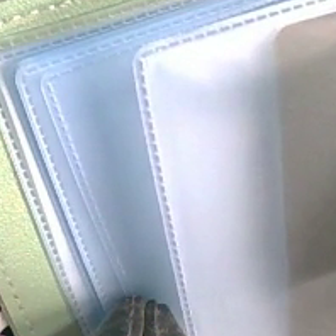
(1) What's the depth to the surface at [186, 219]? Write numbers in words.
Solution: Fourteen centimetres.
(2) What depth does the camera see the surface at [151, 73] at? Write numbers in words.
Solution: Twelve centimetres.
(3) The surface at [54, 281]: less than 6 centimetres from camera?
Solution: No.
